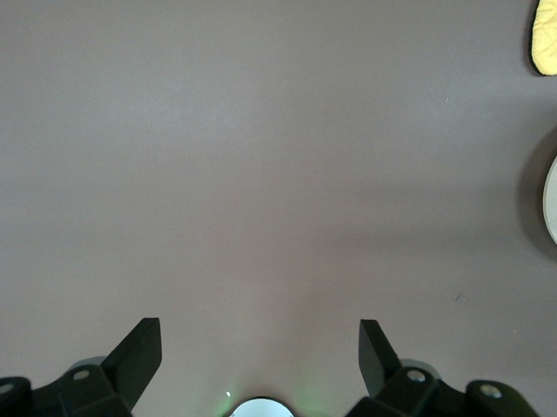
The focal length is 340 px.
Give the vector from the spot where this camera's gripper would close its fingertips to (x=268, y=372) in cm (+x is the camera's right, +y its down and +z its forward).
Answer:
(-1.6, 27.4, 54.0)

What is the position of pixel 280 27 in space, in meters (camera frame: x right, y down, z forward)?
(-0.001, -0.315, 0.570)

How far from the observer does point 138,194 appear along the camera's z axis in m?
0.637

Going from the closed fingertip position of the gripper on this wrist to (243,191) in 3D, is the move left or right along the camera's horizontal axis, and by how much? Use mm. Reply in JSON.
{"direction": "left", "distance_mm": 60}

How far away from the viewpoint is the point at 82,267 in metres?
0.671

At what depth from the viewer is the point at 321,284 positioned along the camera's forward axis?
0.661m

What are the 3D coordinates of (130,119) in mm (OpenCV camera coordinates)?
(-273, -169, 609)

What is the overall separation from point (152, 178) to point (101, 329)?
0.344m

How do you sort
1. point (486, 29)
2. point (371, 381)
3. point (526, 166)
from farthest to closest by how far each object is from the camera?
point (526, 166) → point (486, 29) → point (371, 381)

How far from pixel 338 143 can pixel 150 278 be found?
448mm

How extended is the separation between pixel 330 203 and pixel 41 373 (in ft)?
2.358

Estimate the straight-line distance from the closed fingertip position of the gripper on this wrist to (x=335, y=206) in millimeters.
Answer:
484

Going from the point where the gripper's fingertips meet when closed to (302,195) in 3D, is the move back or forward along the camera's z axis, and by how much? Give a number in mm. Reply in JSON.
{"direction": "forward", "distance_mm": 462}

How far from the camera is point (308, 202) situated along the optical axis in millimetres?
629

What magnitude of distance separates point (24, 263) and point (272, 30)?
659 millimetres

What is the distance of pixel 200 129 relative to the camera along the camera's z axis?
608 mm

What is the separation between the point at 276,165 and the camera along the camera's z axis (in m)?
0.615

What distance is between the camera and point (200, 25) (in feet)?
1.883

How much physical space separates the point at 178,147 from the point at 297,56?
0.868ft

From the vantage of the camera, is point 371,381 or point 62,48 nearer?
point 371,381

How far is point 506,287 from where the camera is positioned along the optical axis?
65.1cm

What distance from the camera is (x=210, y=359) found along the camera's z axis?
70.3cm

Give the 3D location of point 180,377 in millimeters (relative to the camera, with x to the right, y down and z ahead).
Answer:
(-215, 353, 714)

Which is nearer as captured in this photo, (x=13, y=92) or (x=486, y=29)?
(x=486, y=29)

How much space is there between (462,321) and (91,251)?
0.751 meters

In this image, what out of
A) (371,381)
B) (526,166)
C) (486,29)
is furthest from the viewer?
(526,166)

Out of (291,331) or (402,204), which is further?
(291,331)
